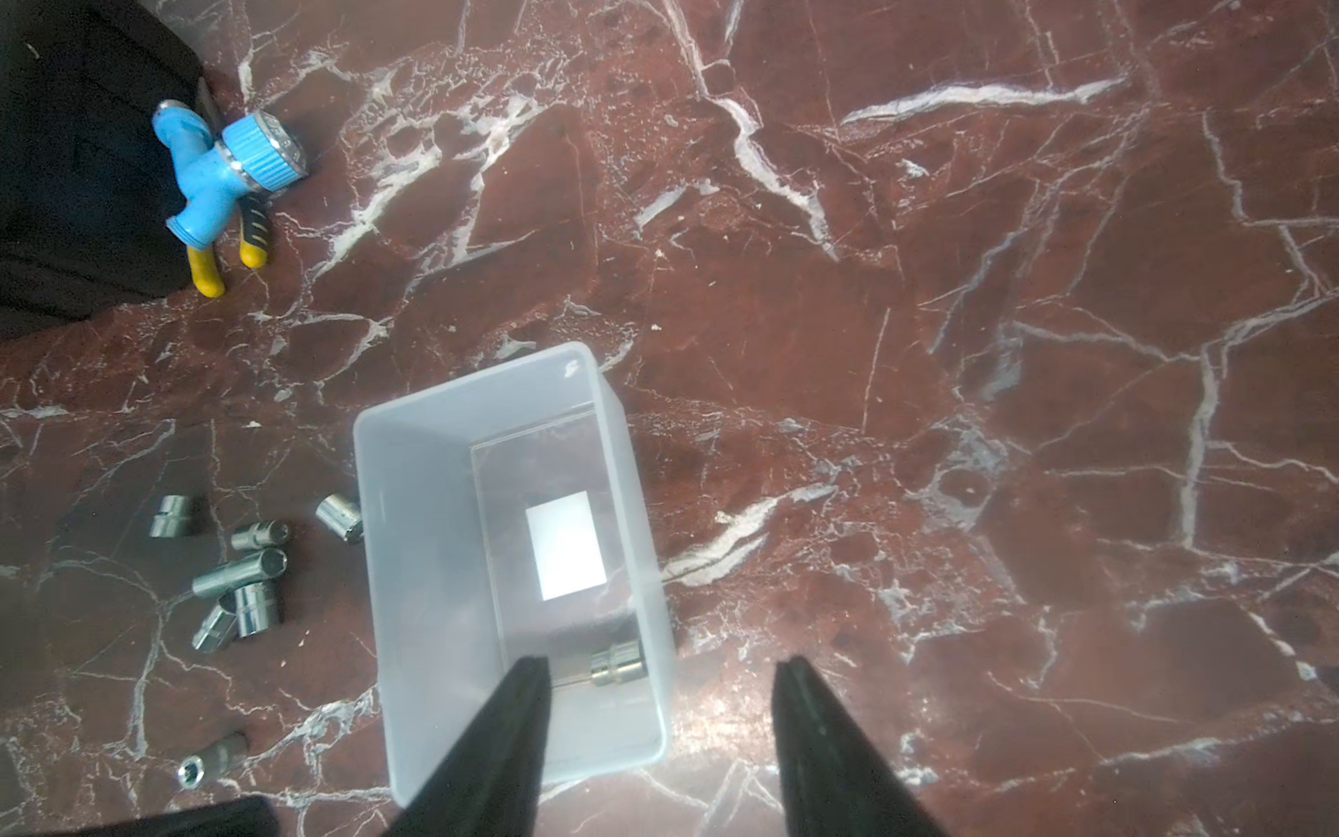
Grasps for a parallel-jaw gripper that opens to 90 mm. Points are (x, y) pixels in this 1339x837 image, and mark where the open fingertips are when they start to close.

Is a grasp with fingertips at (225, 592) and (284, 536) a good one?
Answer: No

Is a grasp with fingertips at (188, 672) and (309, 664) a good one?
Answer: No

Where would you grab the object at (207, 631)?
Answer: [[252, 508], [252, 654]]

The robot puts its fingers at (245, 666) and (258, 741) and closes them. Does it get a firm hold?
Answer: No

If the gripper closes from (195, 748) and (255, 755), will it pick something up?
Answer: Yes

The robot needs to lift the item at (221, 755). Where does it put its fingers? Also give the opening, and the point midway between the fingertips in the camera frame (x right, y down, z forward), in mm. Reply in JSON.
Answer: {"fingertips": [[218, 717], [233, 792]], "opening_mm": 38, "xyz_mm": [-243, 180, 265]}

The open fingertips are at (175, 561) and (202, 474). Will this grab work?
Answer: Yes

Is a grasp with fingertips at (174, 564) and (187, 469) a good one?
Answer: Yes

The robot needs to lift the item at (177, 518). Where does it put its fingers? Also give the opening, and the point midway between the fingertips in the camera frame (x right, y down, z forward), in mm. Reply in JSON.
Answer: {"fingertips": [[176, 552], [195, 480]], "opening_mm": 42, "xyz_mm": [-296, 61, 296]}

